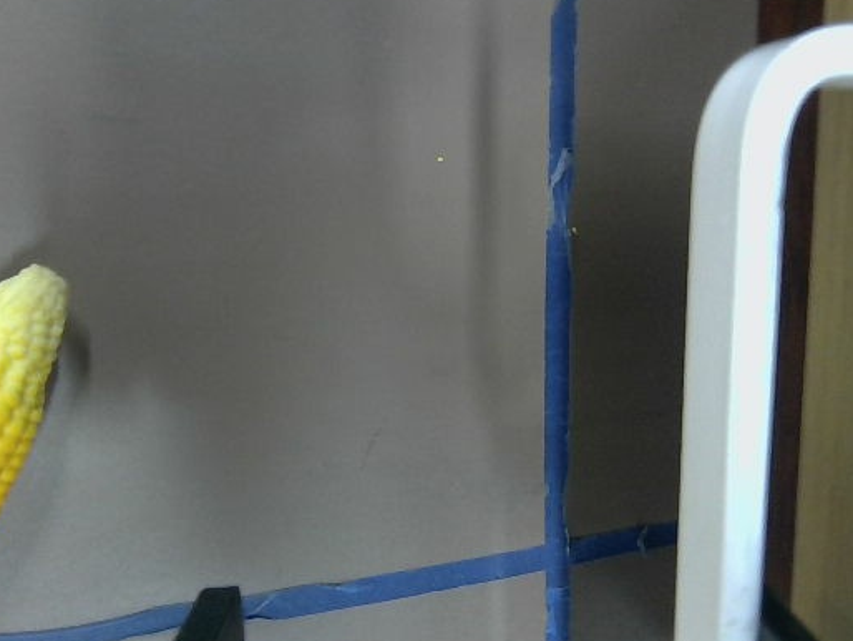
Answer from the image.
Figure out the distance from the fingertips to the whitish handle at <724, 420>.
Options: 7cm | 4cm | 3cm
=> 7cm
